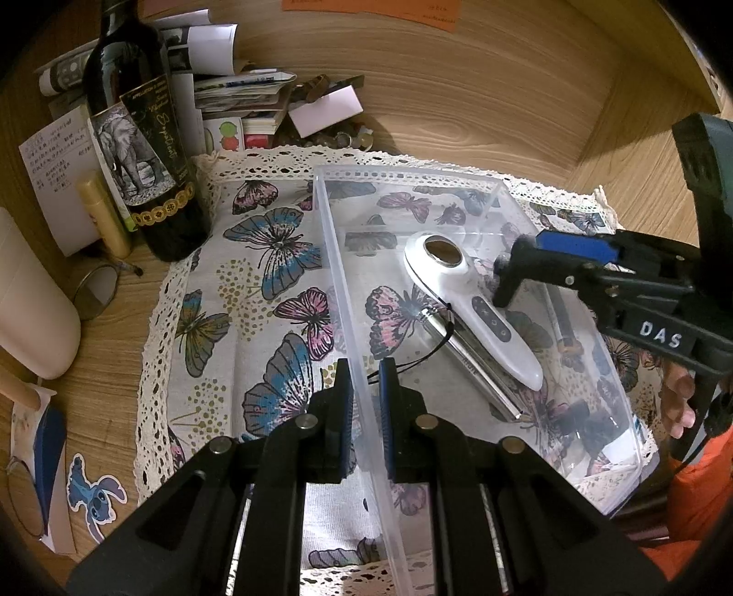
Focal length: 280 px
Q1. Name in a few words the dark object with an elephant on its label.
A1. a dark glass bottle

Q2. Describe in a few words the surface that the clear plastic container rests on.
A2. a lace-edged cloth with butterflies

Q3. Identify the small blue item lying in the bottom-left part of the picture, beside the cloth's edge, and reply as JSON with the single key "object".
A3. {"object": "blue cartoon character sticker"}

Q4. From the camera's viewpoint, is the butterfly-print cloth at 257,284 closer in than the spot at pixel 245,418? Answer yes or no.
A4. no

Q5. Quick check: how far is the spot at pixel 484,234 from the spot at pixel 433,171? Roughly is fine.
A5. My estimate is 3 inches.

Q6. How far away from the viewer does the spot at 476,366 sit? Roughly is fine.
A6. It's roughly 7 inches from the lens.

